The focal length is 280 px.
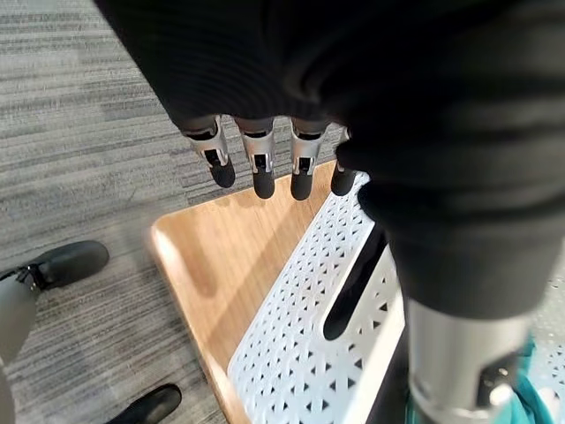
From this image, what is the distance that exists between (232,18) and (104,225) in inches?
24.13

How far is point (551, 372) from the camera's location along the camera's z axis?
32.9cm

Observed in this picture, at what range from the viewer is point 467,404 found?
0.247 ft

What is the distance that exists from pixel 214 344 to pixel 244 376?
0.045 m

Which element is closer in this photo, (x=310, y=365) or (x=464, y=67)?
(x=464, y=67)

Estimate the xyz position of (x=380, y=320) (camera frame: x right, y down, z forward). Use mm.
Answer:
(51, 51, 150)

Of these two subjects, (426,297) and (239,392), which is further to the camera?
(239,392)

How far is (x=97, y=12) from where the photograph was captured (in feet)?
1.787

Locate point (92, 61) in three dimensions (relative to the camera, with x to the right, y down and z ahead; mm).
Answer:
(-381, -324, 543)

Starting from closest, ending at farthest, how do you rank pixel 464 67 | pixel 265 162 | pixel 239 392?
pixel 464 67, pixel 265 162, pixel 239 392

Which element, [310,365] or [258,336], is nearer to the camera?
[310,365]

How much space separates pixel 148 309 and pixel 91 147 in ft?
1.131

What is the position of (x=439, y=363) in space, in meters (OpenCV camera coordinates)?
(0.040, 0.036, 0.073)

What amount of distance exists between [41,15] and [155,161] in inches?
12.64

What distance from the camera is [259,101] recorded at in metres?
0.076

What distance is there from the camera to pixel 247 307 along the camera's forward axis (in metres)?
0.262

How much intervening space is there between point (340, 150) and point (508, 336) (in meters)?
0.059

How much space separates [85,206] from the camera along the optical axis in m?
0.540

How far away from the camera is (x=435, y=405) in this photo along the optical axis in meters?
0.081

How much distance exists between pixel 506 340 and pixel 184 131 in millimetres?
135

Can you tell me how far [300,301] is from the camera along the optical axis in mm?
218

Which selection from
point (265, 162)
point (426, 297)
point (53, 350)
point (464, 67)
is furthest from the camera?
point (53, 350)

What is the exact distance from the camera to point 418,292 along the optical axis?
2.66 inches
